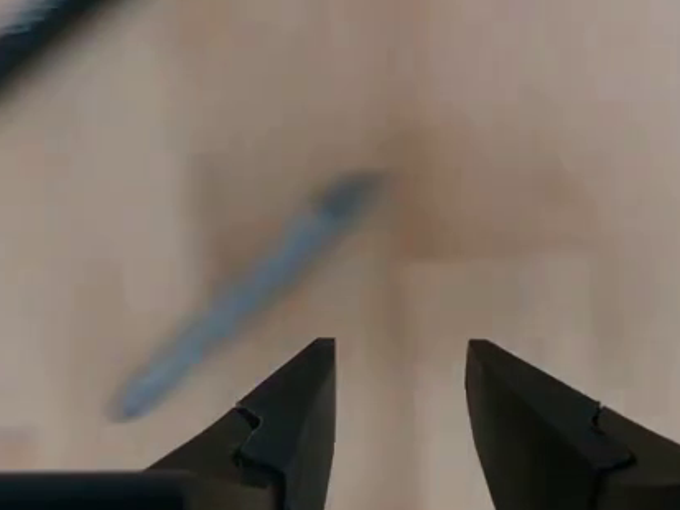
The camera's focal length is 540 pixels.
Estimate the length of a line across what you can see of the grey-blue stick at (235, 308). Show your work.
Actual size ≈ 9.2 cm
Opposite edges: (120, 420), (374, 173)
Size in pixels = √((374 - 120)² + (420 - 173)²) = 354 px
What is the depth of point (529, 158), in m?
0.121
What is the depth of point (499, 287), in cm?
12.6
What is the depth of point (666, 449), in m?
0.064
